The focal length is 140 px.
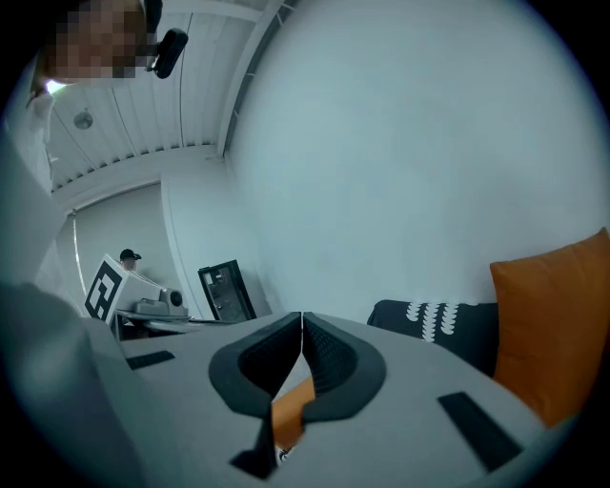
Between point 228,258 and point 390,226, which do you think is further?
point 228,258

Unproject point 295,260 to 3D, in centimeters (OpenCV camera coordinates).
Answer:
(-6.8, 15.7, 113.0)

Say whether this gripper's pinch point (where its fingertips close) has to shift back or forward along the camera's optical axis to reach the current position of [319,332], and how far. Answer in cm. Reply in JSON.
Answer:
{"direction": "back", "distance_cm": 2.6}

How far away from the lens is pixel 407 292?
48.4cm

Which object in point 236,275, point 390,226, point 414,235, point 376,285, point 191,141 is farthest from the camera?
point 191,141

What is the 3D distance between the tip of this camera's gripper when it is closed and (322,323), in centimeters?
2.8

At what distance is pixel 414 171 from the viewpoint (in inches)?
14.99

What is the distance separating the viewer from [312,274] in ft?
3.265

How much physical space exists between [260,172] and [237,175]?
2.721 feet

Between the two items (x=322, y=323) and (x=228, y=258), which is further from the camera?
(x=228, y=258)

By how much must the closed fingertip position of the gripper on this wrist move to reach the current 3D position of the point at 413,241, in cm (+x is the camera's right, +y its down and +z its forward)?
(39.1, -5.0, 33.4)

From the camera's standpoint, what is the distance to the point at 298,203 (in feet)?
3.028

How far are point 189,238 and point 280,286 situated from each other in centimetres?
137.4

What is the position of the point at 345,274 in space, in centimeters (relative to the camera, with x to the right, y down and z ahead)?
(21.8, 18.2, 74.1)

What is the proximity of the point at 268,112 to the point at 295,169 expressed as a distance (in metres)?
0.657

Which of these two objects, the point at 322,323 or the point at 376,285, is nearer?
the point at 322,323

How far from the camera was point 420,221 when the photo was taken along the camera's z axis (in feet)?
1.332

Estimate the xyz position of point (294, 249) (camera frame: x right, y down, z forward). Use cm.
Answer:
(-7.3, 6.4, 109.5)

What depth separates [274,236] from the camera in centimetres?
132.8

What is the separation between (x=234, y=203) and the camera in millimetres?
2014

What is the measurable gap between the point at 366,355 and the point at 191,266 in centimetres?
215.6

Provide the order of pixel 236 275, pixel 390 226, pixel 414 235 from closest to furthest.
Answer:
1. pixel 414 235
2. pixel 390 226
3. pixel 236 275

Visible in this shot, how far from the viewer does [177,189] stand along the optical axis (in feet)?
5.226

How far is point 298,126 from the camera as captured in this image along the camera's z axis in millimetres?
736

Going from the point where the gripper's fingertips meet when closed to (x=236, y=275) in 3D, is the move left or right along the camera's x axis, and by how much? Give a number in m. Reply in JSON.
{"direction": "left", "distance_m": 0.624}

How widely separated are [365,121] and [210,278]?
1618 millimetres

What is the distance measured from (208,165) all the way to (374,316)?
2.709 meters
